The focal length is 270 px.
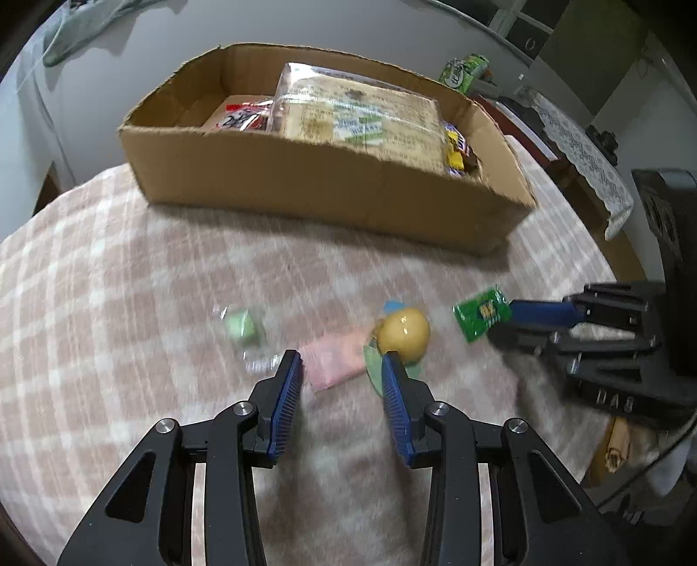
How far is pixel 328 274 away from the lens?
0.487 ft

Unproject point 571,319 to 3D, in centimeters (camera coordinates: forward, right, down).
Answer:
(12.4, 14.5, 2.0)

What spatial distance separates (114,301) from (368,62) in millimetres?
277

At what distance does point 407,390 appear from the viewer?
8.8 centimetres

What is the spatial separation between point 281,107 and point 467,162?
0.522ft

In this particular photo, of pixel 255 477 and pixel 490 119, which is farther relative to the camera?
pixel 490 119

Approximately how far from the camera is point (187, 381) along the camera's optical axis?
0.107 metres

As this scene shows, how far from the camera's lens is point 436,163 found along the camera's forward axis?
0.473 feet

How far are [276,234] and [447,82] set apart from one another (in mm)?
863

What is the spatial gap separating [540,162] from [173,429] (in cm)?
87.7

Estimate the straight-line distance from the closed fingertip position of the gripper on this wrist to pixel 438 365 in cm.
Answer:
5.5

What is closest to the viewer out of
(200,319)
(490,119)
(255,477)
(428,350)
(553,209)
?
(255,477)

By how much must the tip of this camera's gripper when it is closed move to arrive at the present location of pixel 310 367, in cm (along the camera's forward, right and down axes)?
(-0.5, -1.6, 0.3)

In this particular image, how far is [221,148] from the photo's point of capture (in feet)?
0.335

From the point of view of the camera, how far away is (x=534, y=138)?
626mm

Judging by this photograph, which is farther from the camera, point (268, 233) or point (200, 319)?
point (268, 233)

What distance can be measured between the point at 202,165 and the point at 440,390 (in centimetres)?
17.3

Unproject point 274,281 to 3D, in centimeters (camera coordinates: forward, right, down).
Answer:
(13.9, -3.7, -0.4)

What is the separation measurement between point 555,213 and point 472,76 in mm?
614

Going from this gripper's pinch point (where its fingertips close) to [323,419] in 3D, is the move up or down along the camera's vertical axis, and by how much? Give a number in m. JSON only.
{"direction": "down", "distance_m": 0.027}

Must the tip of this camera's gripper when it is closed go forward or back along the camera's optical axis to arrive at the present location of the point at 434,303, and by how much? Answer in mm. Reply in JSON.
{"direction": "forward", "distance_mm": 27}

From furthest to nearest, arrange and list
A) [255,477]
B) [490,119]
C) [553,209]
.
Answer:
[553,209]
[490,119]
[255,477]

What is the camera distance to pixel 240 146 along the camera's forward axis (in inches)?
4.00

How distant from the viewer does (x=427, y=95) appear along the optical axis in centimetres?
20.6

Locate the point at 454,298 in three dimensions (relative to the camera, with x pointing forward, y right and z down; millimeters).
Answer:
(163, 71, 6)

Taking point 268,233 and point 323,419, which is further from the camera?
point 268,233

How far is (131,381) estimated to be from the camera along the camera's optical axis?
9.7 centimetres
